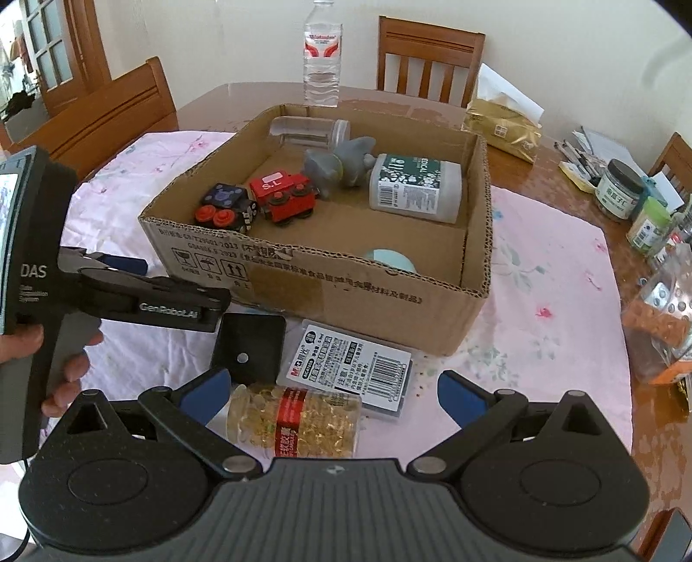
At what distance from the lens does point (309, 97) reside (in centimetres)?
47.8

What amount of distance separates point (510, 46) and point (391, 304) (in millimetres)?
1254

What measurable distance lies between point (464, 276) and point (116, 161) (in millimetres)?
559

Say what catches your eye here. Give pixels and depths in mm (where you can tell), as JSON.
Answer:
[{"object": "black square case", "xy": [251, 348], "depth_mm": 226}, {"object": "white labelled pack", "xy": [346, 365], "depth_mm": 216}, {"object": "water bottle", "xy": [322, 65]}, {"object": "cardboard box", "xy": [368, 298], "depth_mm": 197}, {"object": "white bottle", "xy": [415, 188], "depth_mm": 267}]

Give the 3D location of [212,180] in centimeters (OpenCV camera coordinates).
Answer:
(-12.1, -11.4, 28.4)

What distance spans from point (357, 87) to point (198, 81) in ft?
2.76

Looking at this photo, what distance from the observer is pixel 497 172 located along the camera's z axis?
39.3cm

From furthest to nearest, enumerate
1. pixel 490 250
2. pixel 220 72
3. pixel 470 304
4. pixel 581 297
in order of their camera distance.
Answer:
pixel 220 72 → pixel 581 297 → pixel 490 250 → pixel 470 304

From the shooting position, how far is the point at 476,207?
256 mm

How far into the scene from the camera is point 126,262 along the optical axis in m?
0.24

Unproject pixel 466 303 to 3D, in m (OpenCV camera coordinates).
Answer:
(0.073, 0.004, 0.171)

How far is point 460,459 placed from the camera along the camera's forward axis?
0.06 metres

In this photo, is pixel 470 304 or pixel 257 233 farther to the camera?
pixel 257 233

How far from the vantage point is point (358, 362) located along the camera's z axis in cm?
21.8

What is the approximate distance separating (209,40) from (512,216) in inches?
61.80

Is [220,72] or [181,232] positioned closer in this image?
[181,232]

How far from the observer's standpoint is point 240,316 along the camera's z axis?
0.796 feet

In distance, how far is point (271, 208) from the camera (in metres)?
0.27
